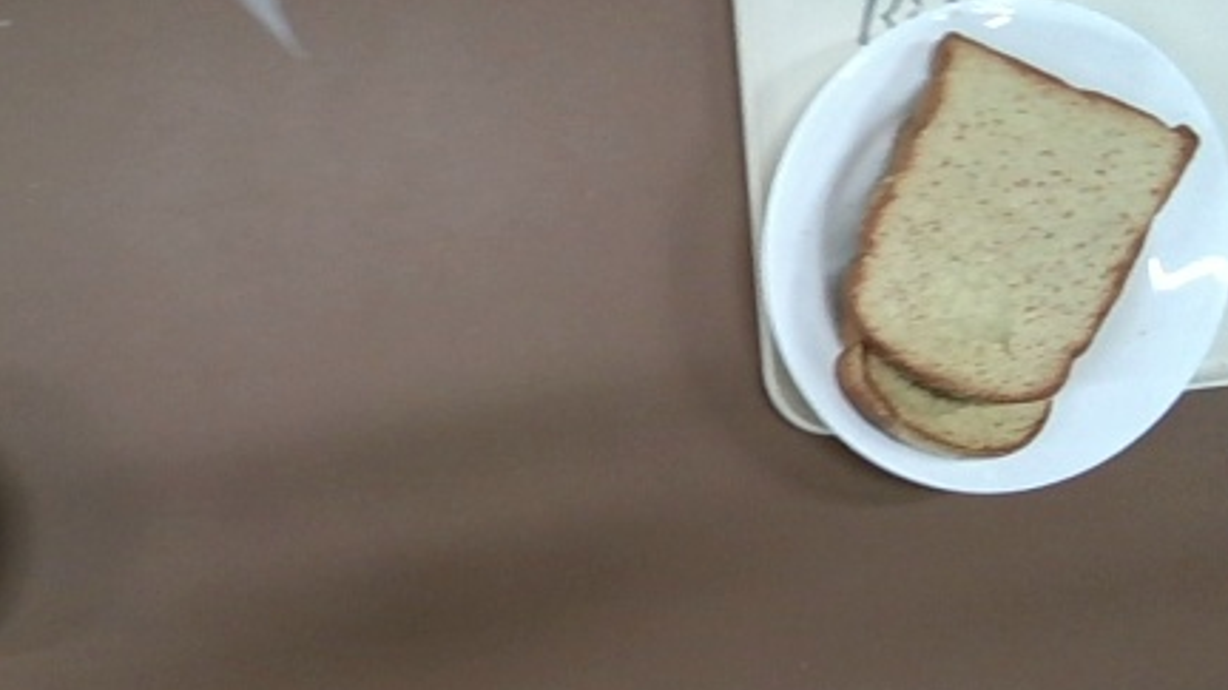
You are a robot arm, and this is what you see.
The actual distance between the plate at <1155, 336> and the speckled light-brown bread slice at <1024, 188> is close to 5 inches.
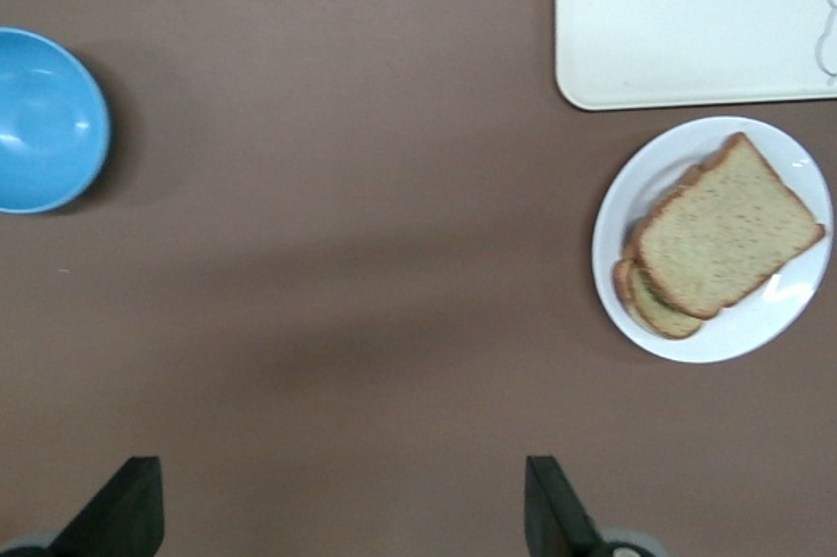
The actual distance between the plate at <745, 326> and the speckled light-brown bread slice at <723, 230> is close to 4 inches.
